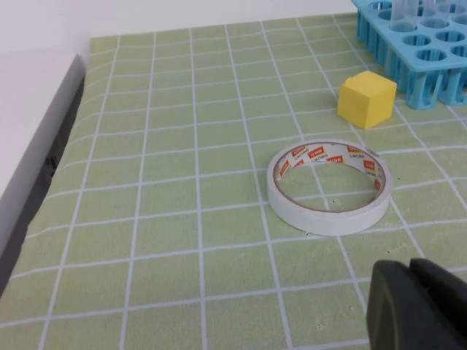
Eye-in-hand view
So between the yellow cube @ x=367, y=94 and the tape roll, which one is the smaller item in reality? the yellow cube
The test tube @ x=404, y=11: which way does the tape roll have to move to get there, right or left? right
Up or down: where is the tape roll in the image relative to the test tube? down
To put the test tube at the yellow cube @ x=367, y=94, which way in the frame must it move? Answer with up or down. down
